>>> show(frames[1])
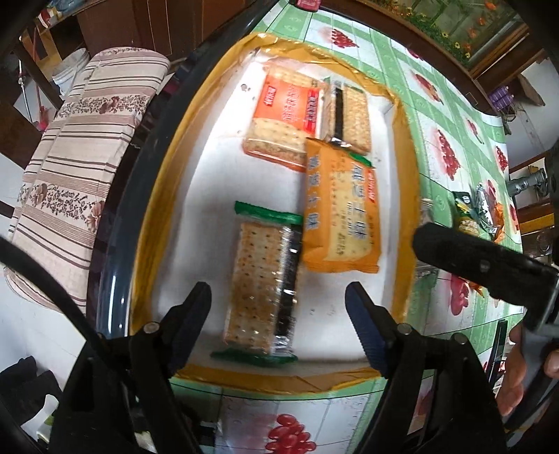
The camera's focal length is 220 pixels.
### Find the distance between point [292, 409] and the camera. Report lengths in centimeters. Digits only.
13.5

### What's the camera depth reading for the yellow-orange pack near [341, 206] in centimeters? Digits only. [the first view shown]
14.3

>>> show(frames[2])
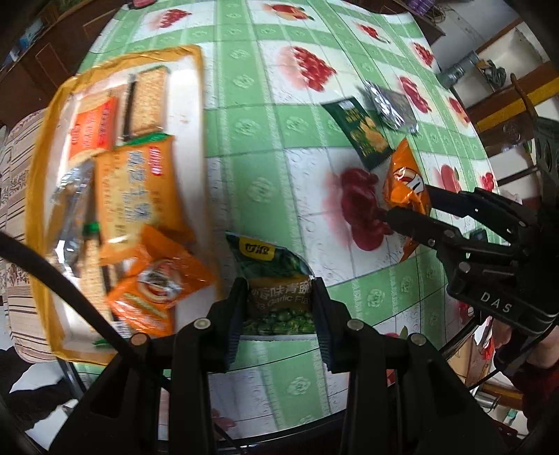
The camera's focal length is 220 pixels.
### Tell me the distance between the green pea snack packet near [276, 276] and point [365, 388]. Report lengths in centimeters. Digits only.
6.8

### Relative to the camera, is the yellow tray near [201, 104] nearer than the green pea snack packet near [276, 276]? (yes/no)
No

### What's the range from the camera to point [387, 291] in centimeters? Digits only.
20.3

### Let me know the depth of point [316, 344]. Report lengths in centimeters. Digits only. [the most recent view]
18.0

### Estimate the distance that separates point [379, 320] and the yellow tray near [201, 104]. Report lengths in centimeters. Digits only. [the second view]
29.2

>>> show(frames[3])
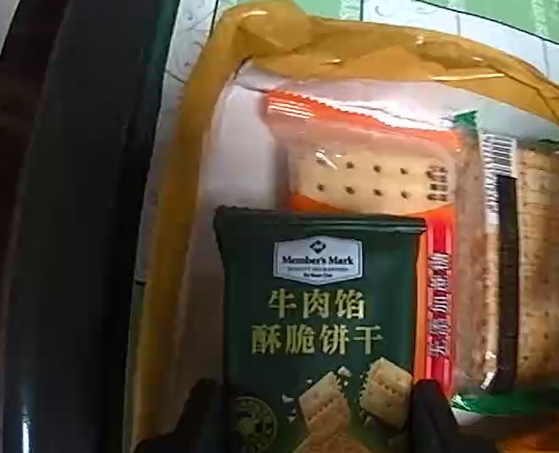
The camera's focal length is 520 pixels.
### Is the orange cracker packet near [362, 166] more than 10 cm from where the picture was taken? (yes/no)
Yes

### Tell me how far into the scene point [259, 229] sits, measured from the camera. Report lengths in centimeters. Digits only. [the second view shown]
18.2

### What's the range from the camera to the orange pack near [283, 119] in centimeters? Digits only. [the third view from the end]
15.9

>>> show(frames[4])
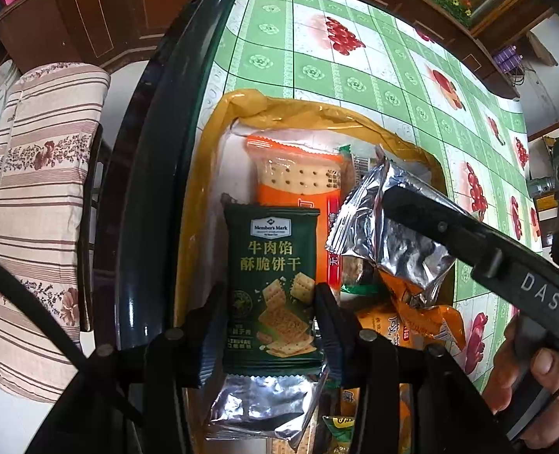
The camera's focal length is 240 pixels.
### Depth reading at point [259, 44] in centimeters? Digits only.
18.8

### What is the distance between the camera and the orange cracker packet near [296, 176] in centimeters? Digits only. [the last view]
14.5

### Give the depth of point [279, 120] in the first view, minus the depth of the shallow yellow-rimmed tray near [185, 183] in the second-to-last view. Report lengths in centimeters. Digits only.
3.7

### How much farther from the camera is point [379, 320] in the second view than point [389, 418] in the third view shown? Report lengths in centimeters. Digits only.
8.8

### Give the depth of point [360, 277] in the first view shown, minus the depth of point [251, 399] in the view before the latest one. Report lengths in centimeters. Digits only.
5.7

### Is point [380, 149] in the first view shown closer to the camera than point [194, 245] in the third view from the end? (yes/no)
No

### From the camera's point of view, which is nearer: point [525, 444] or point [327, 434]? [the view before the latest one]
point [327, 434]

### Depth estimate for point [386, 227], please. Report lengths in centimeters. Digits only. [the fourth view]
12.5

